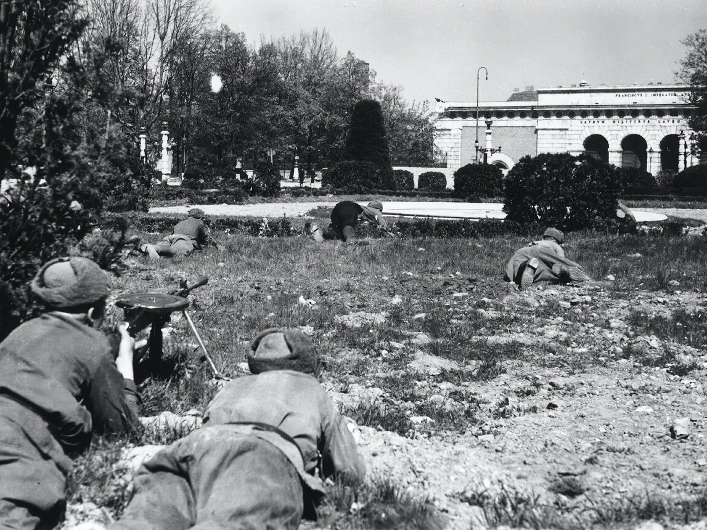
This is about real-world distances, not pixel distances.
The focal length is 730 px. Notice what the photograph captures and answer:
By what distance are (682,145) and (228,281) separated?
54.5 metres

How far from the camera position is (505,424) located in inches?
188

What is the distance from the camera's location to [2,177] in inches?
158

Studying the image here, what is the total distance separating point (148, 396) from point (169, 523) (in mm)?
2038

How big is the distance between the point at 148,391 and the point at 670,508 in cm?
311

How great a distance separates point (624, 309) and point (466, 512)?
17.9 ft

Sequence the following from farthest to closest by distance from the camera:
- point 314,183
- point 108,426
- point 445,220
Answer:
point 314,183, point 445,220, point 108,426

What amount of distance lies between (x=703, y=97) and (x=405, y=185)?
59.2 feet

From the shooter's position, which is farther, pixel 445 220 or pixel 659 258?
pixel 445 220

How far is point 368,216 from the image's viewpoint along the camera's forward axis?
14.6 meters

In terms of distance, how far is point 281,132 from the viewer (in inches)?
1964

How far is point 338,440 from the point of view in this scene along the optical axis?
348cm

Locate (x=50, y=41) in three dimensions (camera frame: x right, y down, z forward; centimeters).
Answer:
(-167, -123, 404)

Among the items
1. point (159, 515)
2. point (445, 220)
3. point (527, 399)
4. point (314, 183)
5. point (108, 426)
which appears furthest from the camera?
point (314, 183)

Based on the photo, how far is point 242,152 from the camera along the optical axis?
4705cm

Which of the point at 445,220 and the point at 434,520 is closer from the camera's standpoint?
the point at 434,520

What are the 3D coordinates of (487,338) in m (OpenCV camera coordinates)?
(1.30, 0.71, 7.10)

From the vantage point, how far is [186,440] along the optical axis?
2.96 meters

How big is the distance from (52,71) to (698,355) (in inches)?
217

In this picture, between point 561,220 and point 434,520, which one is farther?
point 561,220

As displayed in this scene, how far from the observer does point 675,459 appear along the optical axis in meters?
4.12

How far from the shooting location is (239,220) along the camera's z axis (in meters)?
15.9

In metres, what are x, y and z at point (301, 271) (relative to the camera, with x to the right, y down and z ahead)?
(-0.72, 0.09, 10.15)
